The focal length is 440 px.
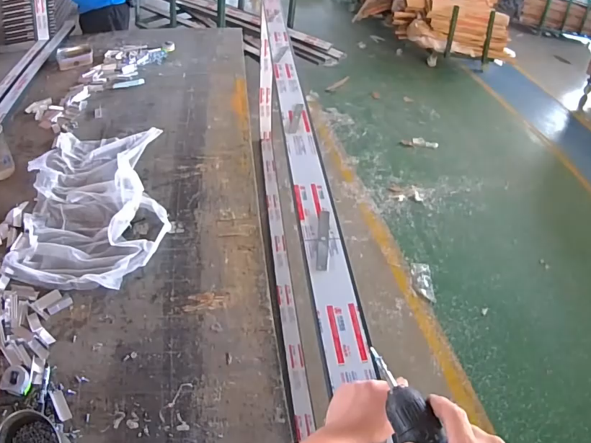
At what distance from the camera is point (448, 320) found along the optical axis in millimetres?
2093

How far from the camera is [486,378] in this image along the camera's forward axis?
184.2cm

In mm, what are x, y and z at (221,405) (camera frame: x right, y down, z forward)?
(-159, 384, 859)

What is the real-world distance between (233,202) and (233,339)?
1.536 ft

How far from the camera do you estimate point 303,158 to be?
3.403ft

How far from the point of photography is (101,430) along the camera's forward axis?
0.771 meters

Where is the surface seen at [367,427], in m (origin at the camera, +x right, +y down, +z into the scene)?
(0.088, 0.270, 0.527)

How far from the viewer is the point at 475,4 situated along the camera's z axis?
176.21 inches

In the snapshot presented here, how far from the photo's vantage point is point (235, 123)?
64.59 inches

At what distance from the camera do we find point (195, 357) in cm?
93.7

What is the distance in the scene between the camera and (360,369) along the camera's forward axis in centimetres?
63.7

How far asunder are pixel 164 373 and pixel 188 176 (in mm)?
682

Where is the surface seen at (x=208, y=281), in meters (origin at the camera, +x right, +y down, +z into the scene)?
(-0.220, 0.152, 1.096)

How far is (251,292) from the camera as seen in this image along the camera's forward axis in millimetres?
1075
